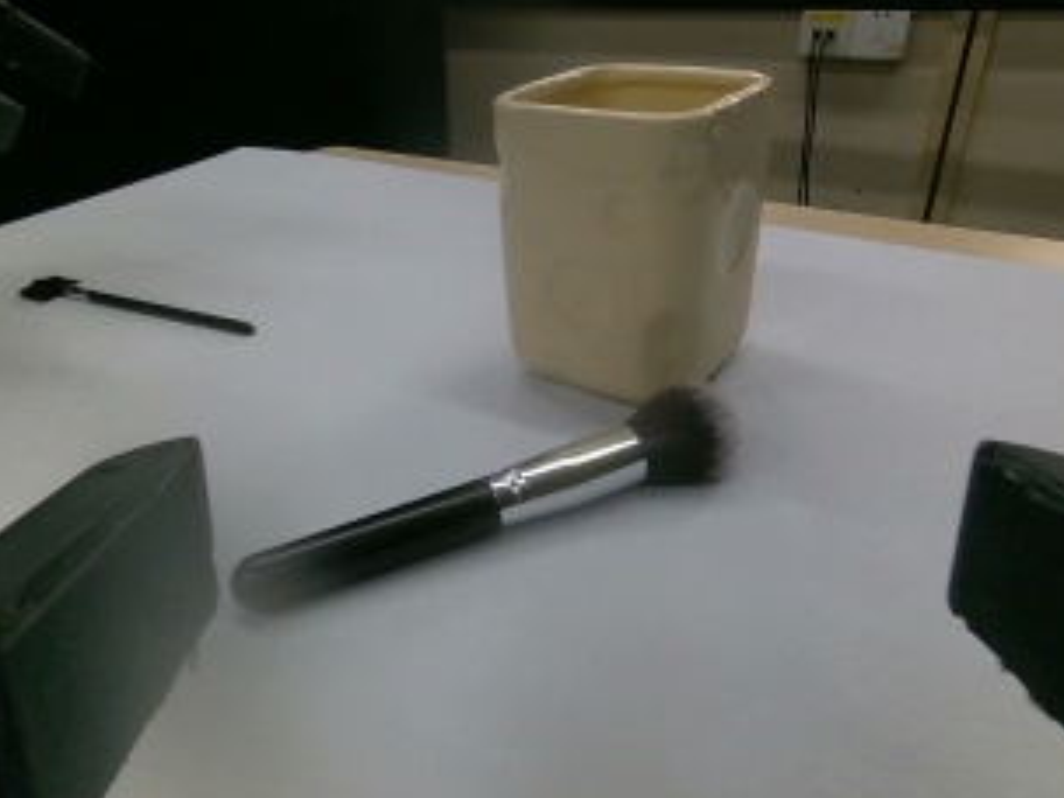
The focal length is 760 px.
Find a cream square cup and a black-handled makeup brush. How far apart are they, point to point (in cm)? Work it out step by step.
Cream square cup: pixel (631, 141), depth ≈ 23.4 cm
Black-handled makeup brush: pixel (666, 449), depth ≈ 24.3 cm
Difference across the image ≈ 9.6 cm
Depth difference = 24.3 - 23.4 = 0.9 cm
Straight-line distance = √(difference across the image² + depth difference²) = √(9.6² + 0.9²) = 9.6 cm
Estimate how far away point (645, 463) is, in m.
0.24
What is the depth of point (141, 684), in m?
0.07
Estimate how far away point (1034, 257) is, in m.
0.43
